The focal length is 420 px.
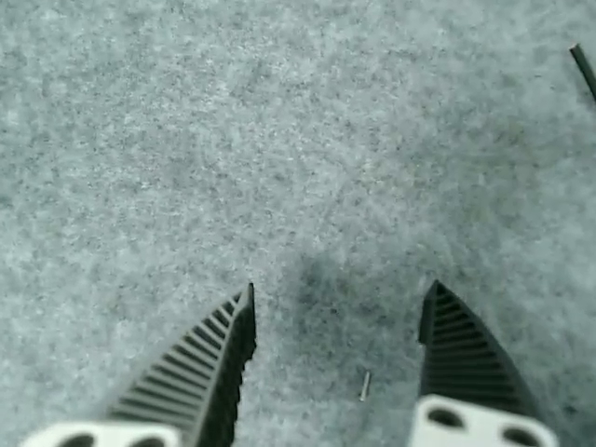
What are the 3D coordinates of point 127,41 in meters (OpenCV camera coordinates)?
(-0.069, -0.074, 0.172)

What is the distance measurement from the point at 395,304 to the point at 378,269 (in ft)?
0.046

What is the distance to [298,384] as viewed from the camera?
0.497 ft

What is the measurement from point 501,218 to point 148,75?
5.87 inches

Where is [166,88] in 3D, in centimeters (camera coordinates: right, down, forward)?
(-5.2, -5.4, 16.9)

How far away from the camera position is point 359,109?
0.548ft

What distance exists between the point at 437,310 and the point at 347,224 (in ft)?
0.204

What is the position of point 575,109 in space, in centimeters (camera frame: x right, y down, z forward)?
(11.0, -4.5, 16.6)

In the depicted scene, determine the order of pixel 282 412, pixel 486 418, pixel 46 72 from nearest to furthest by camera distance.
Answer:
pixel 486 418, pixel 282 412, pixel 46 72

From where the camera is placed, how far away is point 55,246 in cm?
16.1

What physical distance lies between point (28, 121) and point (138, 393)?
0.447 feet

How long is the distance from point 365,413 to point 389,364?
19mm

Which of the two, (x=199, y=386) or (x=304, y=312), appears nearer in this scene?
(x=199, y=386)

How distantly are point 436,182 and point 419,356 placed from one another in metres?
0.065

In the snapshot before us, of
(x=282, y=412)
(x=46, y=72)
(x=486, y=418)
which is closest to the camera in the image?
(x=486, y=418)

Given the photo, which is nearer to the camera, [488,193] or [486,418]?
[486,418]

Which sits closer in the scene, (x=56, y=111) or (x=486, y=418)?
(x=486, y=418)

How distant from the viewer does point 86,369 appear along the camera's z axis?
0.503 feet

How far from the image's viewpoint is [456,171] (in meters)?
0.163

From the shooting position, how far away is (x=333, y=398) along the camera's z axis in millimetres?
151

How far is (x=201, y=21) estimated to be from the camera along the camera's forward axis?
0.569ft

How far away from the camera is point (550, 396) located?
15.0 cm

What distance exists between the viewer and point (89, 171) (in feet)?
0.540
